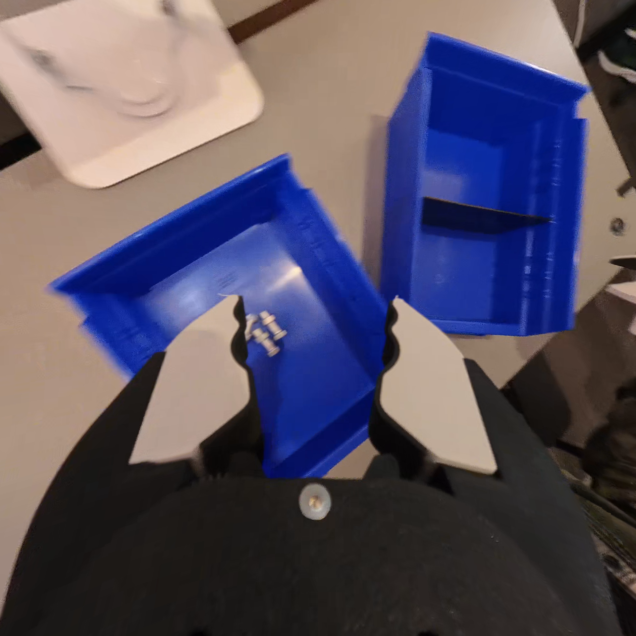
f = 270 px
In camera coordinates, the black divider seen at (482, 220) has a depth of 13.7 inches.
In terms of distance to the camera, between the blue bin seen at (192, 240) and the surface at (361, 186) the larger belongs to the surface at (361, 186).
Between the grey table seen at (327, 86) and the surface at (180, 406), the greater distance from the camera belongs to the grey table seen at (327, 86).
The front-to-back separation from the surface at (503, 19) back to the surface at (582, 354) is 41.7 inches.
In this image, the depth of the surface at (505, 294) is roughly 15.1 inches.
